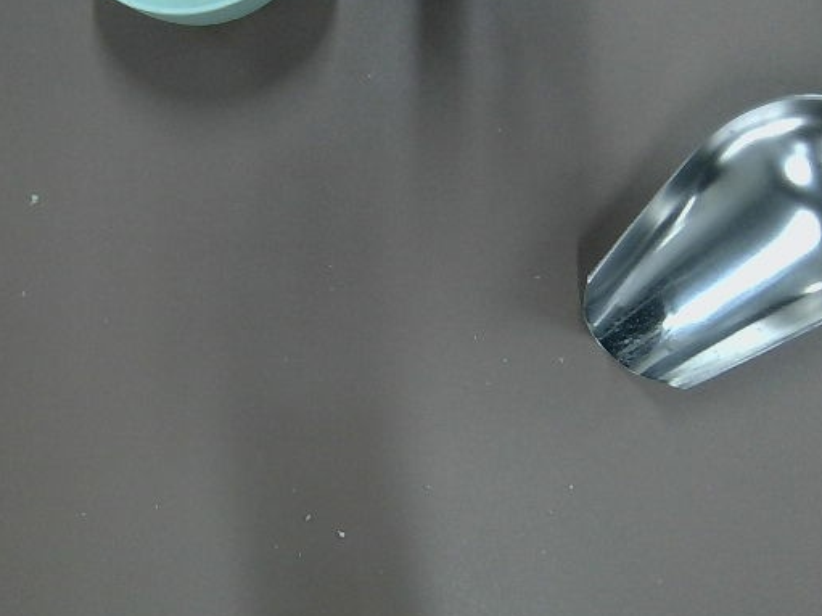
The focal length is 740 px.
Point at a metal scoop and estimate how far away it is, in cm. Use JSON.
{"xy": [734, 248], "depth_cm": 33.8}
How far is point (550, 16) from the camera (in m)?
0.376
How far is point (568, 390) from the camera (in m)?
0.369
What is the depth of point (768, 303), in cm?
33.6
